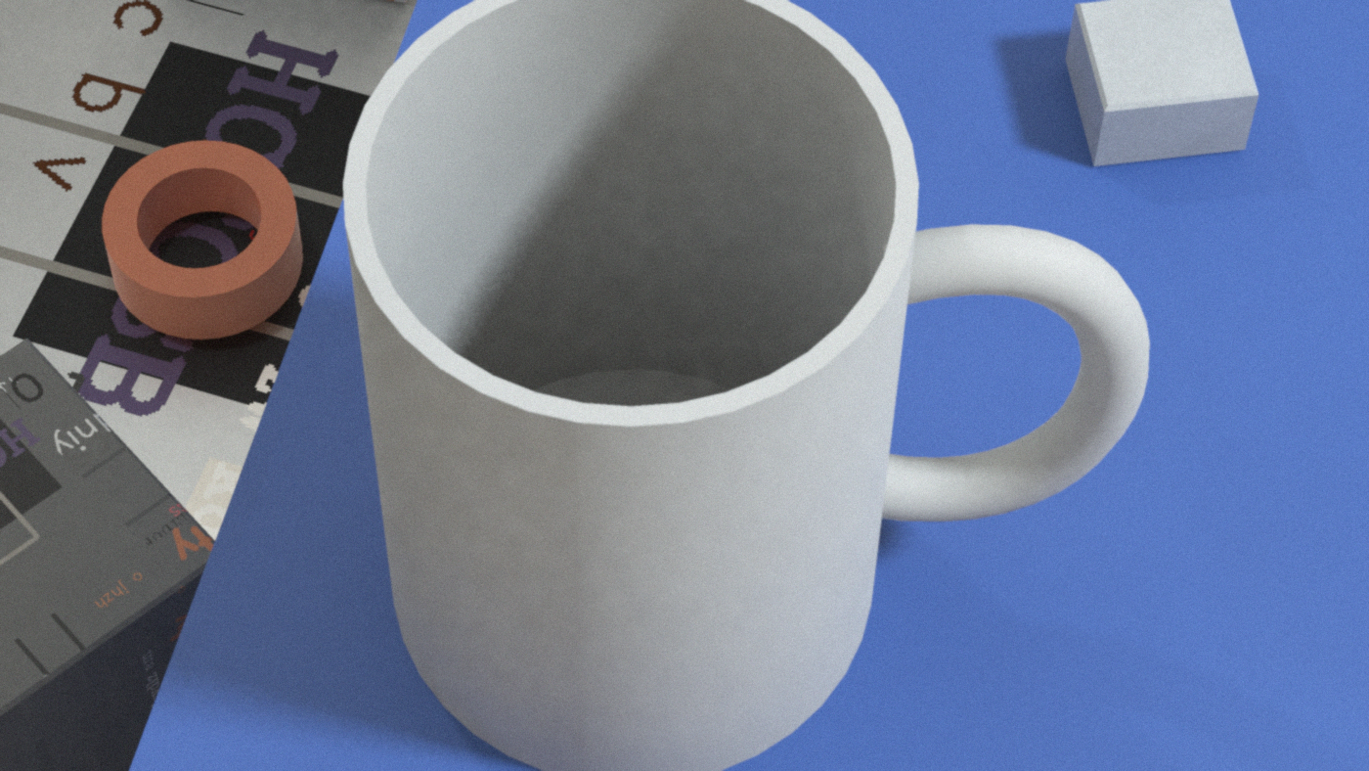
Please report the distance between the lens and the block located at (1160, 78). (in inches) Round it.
roughly 22 inches

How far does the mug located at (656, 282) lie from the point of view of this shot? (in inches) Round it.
roughly 20 inches

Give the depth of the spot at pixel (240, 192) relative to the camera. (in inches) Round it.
roughly 34 inches

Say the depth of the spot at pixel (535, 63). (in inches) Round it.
roughly 18 inches

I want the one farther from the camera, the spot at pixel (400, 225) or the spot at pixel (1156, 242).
the spot at pixel (1156, 242)

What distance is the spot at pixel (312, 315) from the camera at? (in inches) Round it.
roughly 22 inches

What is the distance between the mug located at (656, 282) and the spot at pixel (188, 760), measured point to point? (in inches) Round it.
roughly 4 inches

